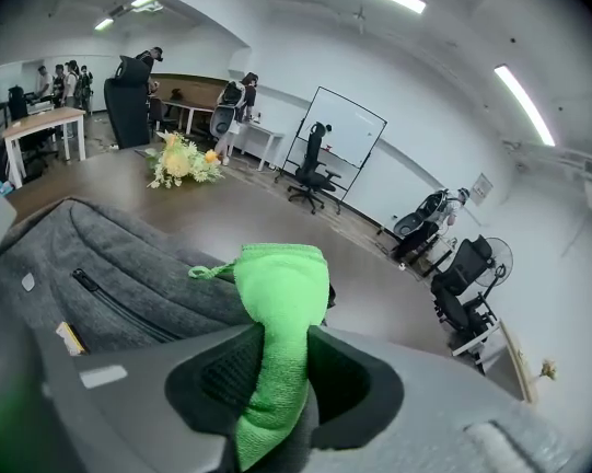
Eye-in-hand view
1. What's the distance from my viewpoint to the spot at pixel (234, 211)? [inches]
14.4 in
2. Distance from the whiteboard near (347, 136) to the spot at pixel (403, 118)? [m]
1.055 m
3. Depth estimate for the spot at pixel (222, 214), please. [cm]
34.2 cm
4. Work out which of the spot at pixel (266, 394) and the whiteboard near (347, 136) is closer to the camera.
the spot at pixel (266, 394)
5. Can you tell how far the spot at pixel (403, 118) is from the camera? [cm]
218.4 cm
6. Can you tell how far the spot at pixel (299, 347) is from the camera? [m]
0.082 m
